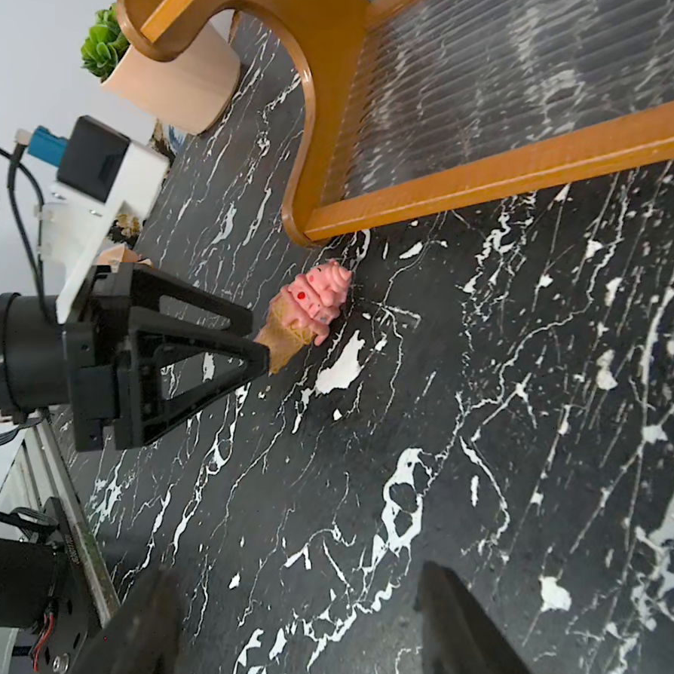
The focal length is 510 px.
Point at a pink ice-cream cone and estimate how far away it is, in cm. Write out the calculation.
Position in the image: (307, 303)
Endpoints: (287, 284), (323, 342)
Apparent size = √((323 − 287)² + (342 − 284)²) = 68 px
True size ≈ 3.8 cm
Depth = focal length × true size / apparent size = 510 × 3.8 / 68 = 28.5 cm
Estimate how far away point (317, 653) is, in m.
0.24
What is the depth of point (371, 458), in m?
0.26
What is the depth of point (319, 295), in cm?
29.1
